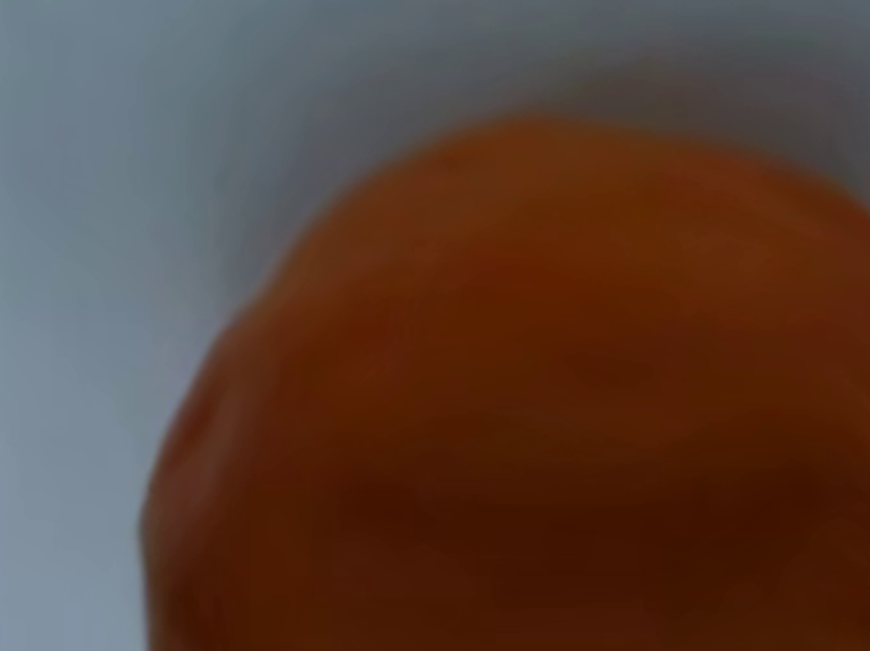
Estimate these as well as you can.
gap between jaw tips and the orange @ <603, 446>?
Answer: 1.2 centimeters
